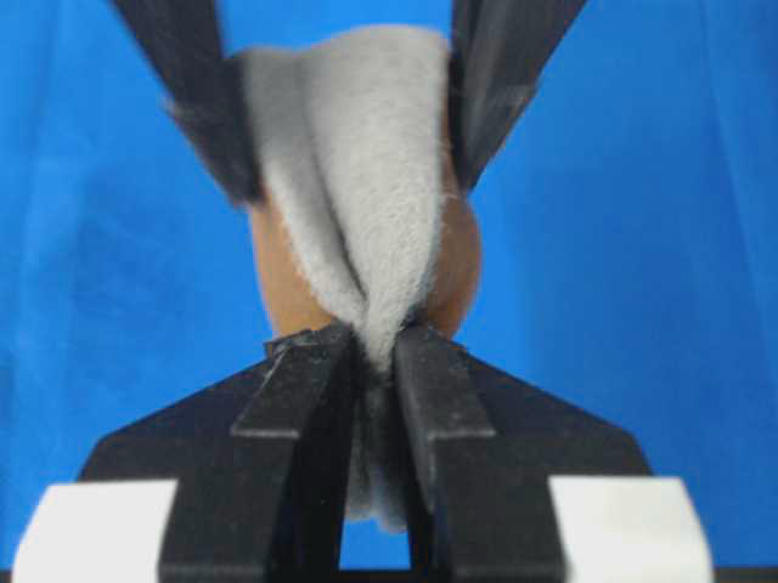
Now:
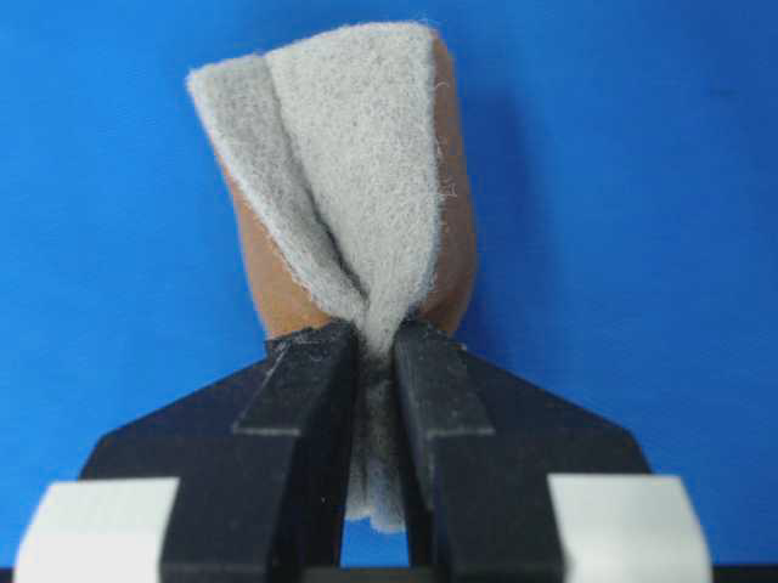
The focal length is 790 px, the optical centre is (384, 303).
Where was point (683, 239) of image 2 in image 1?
out of view
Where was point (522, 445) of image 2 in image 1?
on the gripper
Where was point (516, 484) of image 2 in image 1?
on the gripper
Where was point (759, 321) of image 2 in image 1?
out of view
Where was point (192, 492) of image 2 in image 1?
on the gripper
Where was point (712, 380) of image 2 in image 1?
out of view
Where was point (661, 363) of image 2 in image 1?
out of view
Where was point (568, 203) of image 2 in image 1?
out of view
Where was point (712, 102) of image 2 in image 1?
out of view
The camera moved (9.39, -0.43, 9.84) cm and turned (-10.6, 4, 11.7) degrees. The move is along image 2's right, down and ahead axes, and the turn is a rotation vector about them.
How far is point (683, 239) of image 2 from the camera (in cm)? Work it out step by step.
Same point in image 1: out of view, so can't triangulate
Estimated depth ≈ 20.4 cm
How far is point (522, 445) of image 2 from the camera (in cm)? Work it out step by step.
Same point in image 1: it moves with the camera, so can't triangulate
Estimated depth ≈ 8.1 cm
